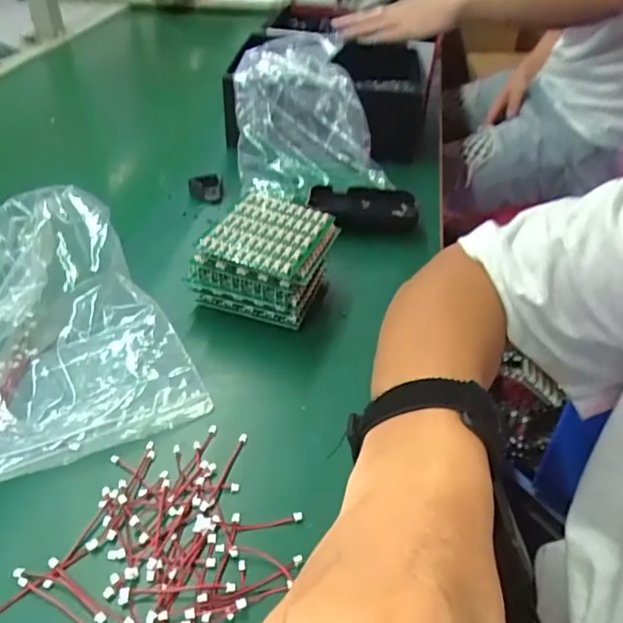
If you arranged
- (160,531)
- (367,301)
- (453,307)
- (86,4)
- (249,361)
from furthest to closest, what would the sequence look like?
(86,4) → (367,301) → (249,361) → (453,307) → (160,531)

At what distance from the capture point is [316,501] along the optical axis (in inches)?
12.70

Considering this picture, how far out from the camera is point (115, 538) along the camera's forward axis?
0.987 feet

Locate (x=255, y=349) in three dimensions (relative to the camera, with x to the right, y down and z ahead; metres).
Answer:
(-0.043, 0.030, 0.420)

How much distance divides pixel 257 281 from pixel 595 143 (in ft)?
3.21

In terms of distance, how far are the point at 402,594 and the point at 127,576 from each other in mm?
188

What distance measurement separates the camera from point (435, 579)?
0.526 feet

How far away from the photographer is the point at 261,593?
0.934 ft

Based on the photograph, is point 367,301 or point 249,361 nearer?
point 249,361

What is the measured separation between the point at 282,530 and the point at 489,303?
0.604ft

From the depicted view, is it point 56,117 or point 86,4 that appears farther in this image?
point 86,4

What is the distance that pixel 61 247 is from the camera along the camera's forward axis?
40.0 centimetres

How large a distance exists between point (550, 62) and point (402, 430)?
1.19 m

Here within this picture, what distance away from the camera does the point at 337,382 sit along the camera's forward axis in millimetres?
402

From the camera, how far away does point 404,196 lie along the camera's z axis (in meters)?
0.56

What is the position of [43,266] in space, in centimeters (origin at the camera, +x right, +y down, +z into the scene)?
(-20.3, -3.4, 41.1)

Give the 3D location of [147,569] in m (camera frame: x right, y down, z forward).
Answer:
(-0.087, 0.137, 0.288)

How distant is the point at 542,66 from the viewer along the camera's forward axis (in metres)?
1.17

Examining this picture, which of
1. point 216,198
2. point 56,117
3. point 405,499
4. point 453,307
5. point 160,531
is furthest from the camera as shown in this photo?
point 56,117

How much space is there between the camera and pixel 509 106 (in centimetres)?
119.1

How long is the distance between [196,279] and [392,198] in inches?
9.56

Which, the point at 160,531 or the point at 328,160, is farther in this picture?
the point at 328,160

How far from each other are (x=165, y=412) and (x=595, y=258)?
28.1 cm
